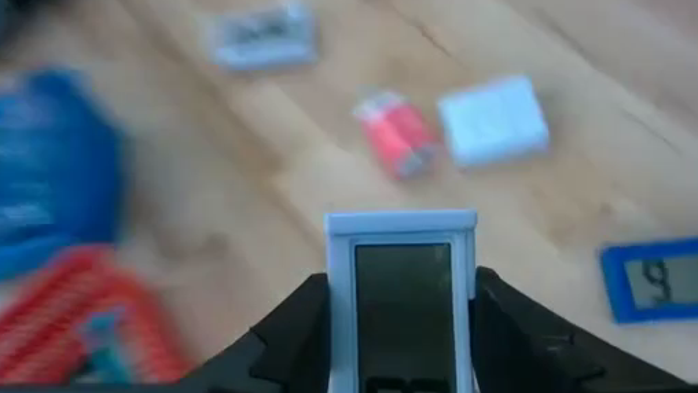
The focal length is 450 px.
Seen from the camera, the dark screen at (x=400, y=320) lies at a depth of 9.4 cm.
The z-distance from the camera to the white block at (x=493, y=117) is 22.6 cm.
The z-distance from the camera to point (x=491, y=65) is 26.1 cm.
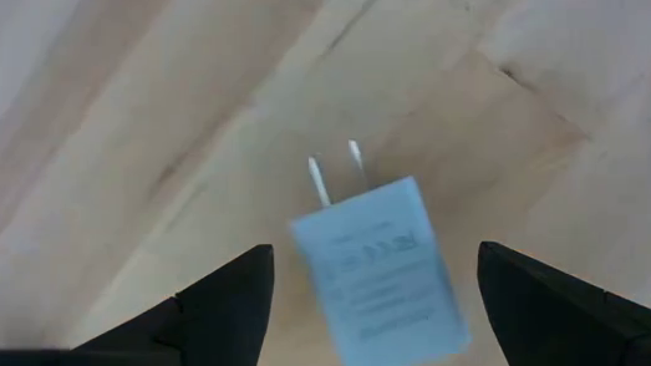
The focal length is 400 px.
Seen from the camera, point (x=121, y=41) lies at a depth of 14.9 cm.
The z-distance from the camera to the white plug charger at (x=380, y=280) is 10.9 cm.
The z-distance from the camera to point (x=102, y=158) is 15.1 cm.
